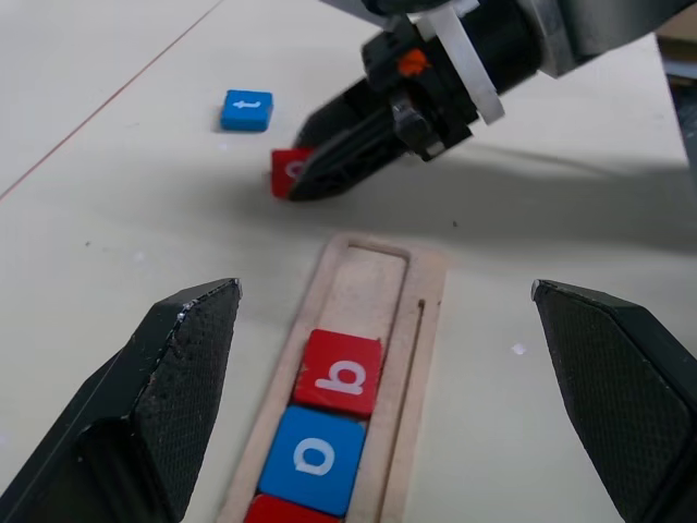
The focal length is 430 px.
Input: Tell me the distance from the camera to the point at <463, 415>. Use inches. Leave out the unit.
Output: 7
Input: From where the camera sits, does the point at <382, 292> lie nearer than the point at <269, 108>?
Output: Yes
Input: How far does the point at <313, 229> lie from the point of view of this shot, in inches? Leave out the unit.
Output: 9
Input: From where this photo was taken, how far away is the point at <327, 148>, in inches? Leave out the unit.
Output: 9
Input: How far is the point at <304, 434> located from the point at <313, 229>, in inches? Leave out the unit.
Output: 4
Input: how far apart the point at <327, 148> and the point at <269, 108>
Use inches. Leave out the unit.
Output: 3
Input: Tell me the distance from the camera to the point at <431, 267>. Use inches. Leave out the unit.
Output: 8
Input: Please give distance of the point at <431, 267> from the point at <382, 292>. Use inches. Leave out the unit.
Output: 1
